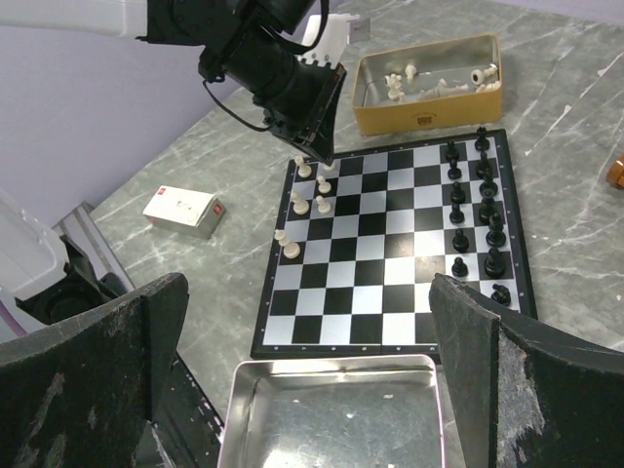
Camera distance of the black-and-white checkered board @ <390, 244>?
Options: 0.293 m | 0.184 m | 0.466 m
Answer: 0.466 m
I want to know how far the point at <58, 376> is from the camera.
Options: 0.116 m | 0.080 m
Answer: 0.080 m
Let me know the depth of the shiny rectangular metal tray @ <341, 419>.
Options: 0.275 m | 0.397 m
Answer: 0.397 m
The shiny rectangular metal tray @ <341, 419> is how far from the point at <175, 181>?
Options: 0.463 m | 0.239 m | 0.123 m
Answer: 0.463 m
